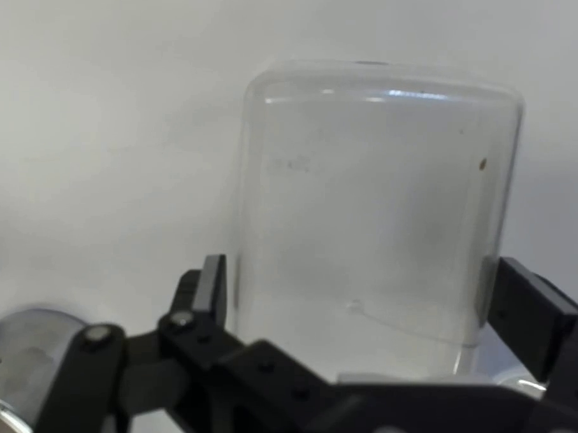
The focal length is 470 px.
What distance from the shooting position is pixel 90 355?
0.098m

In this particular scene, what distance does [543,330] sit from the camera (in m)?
0.132

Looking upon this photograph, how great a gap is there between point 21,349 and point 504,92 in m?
0.226

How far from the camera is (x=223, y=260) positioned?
0.147m

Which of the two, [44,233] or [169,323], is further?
[44,233]

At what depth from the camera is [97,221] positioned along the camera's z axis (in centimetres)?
22.2

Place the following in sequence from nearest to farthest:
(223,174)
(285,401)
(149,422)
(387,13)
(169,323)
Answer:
(285,401) → (169,323) → (387,13) → (223,174) → (149,422)

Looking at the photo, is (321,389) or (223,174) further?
(223,174)

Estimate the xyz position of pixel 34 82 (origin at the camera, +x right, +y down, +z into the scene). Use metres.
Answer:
(-0.117, -0.062, 0.210)

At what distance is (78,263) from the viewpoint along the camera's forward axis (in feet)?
0.752

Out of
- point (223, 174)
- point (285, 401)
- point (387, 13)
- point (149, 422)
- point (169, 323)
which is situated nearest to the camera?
point (285, 401)

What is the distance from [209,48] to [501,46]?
0.116 metres

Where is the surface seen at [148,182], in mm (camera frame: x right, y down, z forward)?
(-65, -16, 214)

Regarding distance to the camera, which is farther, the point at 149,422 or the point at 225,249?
the point at 149,422

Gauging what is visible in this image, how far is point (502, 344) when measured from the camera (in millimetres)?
212

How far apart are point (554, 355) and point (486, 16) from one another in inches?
4.93

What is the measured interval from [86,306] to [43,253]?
0.115ft

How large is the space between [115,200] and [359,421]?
0.175 m

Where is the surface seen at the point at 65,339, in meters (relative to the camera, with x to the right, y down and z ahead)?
(-0.107, 0.059, 0.218)

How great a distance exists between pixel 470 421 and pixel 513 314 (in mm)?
67

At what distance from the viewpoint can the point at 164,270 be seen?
0.737 ft

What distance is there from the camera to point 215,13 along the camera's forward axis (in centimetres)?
19.3

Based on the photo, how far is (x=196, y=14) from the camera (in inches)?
7.65
